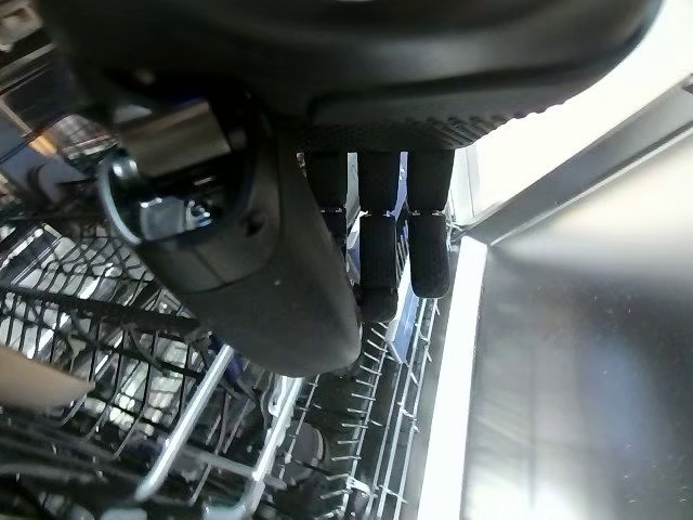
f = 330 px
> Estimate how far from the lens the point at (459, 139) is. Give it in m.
0.074 m
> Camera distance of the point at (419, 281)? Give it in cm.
13.7 cm
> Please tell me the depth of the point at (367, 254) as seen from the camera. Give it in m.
0.136 m
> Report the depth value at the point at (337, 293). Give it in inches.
3.2 in
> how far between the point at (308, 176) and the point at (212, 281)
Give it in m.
0.075 m
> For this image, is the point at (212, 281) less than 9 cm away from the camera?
yes
